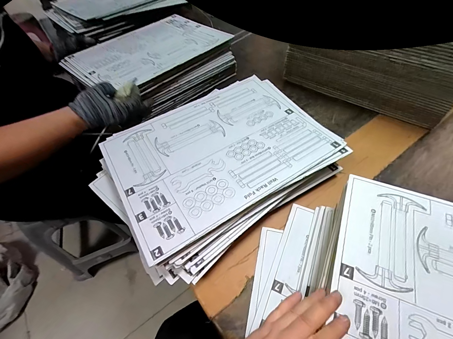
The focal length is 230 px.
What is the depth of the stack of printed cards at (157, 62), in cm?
65.9
